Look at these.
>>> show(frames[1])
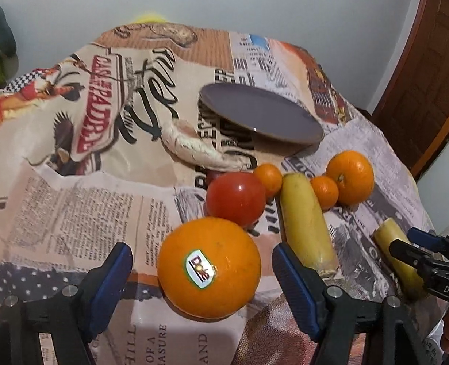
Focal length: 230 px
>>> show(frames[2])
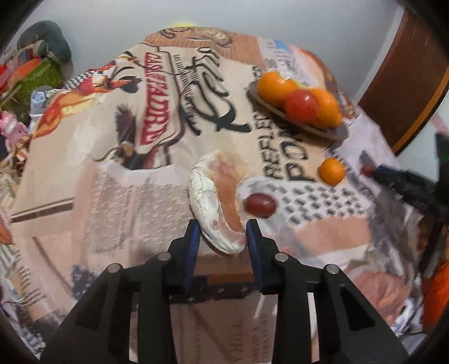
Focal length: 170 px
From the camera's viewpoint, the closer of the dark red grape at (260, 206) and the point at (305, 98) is the dark red grape at (260, 206).
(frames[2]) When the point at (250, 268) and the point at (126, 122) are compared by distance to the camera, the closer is the point at (250, 268).
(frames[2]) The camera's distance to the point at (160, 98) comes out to 20.9 cm.
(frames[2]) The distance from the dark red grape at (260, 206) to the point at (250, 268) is 5.2 cm.
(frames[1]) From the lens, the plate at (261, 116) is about 32.8 cm away.
